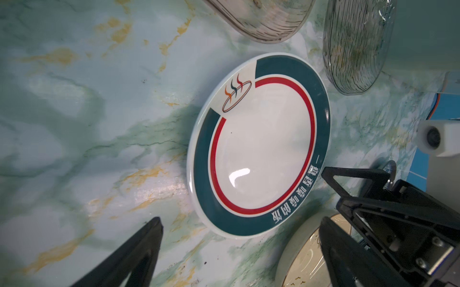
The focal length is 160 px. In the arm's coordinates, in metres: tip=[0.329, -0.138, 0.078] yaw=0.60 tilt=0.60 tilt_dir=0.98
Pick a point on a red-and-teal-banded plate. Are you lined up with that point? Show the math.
Red-and-teal-banded plate: at (259, 140)
Where the gripper would land if it went straight down: (204, 183)
Offset right in the picture ≈ 0.066 m
Offset up in the picture ≈ 0.023 m
Picture right, in the arm's axes = (cos(yaw), sin(yaw)) = (cos(0.60), sin(0.60)) = (0.825, 0.565)
Picture up, in the arm's axes = (-sin(yaw), cos(yaw)) = (-0.565, 0.825)
Move = offset right × picture right + offset up × picture up = 0.066 × (0.825, 0.565) + 0.023 × (-0.565, 0.825) = (0.041, 0.056) m
Target = tip + move = (0.329, -0.138) + (0.041, 0.056) = (0.370, -0.082) m
Length of the move = √(0.041² + 0.056²) = 0.069 m
Lined up (within 0.02 m)? 0.069 ≥ 0.02, so no
